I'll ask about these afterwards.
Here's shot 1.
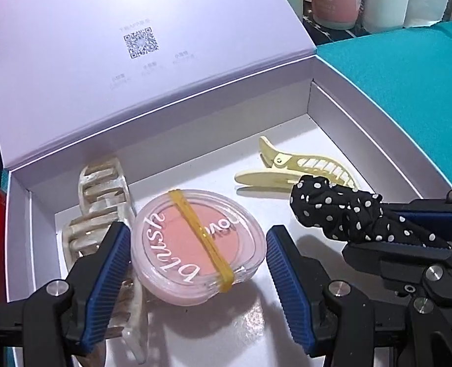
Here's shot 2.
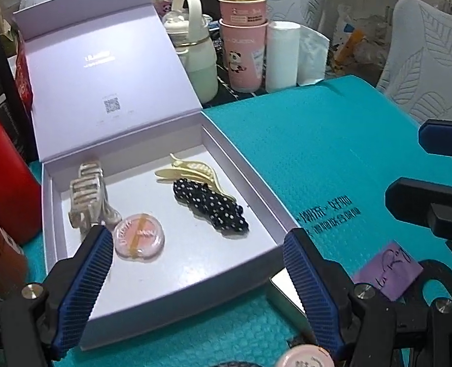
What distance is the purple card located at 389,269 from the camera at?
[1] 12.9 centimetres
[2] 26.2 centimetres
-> 2
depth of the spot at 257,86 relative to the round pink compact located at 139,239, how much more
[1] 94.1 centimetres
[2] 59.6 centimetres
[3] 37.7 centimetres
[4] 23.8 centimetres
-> 4
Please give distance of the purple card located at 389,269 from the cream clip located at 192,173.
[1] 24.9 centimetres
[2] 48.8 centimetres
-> 1
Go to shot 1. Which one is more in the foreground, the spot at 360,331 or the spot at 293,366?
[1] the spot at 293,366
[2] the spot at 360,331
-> 2
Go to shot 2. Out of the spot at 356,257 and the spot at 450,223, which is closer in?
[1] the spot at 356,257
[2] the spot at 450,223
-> 2
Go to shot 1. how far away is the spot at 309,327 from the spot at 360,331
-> 1.4 centimetres
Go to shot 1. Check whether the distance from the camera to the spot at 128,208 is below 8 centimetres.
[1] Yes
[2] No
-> 2
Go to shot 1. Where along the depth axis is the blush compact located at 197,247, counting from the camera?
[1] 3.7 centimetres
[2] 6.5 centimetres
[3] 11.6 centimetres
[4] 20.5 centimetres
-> 3
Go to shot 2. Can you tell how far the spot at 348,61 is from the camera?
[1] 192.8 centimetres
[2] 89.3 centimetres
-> 1
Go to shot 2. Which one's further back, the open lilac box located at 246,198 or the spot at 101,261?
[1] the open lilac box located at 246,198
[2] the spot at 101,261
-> 1
